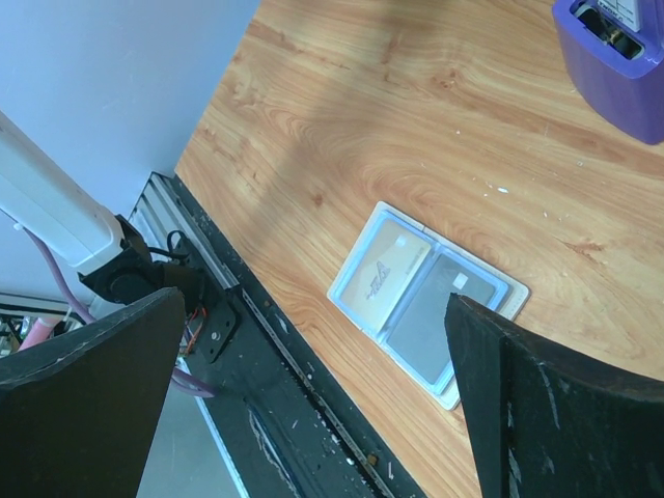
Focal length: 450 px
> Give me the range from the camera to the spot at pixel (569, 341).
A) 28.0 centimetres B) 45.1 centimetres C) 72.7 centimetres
A)
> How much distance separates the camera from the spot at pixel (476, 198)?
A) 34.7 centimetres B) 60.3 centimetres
A)
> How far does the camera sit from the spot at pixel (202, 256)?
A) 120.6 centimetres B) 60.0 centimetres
B)
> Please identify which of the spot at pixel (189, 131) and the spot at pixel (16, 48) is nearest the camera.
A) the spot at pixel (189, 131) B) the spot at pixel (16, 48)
B)
